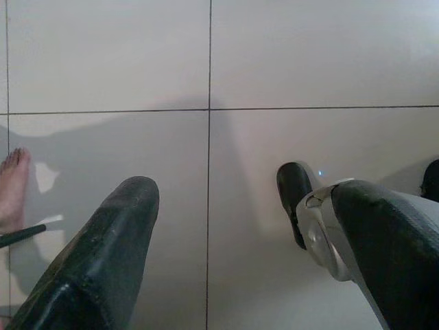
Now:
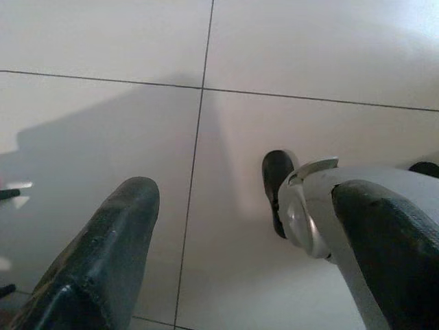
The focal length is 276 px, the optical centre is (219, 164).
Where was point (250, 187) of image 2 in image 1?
[267, 202]
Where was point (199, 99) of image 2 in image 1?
[207, 120]
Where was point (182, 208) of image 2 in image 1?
[201, 229]
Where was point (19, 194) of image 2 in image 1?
[45, 228]
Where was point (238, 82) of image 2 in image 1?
[245, 99]
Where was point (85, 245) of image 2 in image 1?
on the gripper
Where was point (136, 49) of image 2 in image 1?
[141, 77]
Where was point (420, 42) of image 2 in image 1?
[430, 36]
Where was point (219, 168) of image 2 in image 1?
[234, 186]
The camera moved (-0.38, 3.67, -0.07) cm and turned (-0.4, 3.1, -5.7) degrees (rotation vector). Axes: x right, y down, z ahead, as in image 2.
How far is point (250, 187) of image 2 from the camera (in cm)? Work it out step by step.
Match in image 1: (267, 202)
Lens distortion: small
With the camera's turn undone = (267, 202) rotated by (0.4, -3.1, 5.7) degrees = (248, 204)
Shift in y = 204 − 187 = 17 px
Pixels from centre = 204 − 164 = 40 px
Depth = (focal length × move down − pixels from centre × move ahead) / shift = (276 × 3.67 − 40 × (-0.07)) / 17 = (1012.92 − (-2.8)) / 17 = 1015.72 / 17 = 59.7 cm
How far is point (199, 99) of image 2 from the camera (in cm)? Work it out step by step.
Match in image 1: (207, 120)
Lens distortion: small
With the camera's turn undone = (207, 120) rotated by (0.4, -3.1, 5.7) degrees = (197, 116)
Shift in y = 116 − 99 = 17 px
Pixels from centre = 116 − 164 = -48 px
Depth = (focal length × move down − pixels from centre × move ahead) / shift = (276 × 3.67 − (-48) × (-0.07)) / 17 = (1012.92 − 3.36) / 17 = 1009.56 / 17 = 59.4 cm
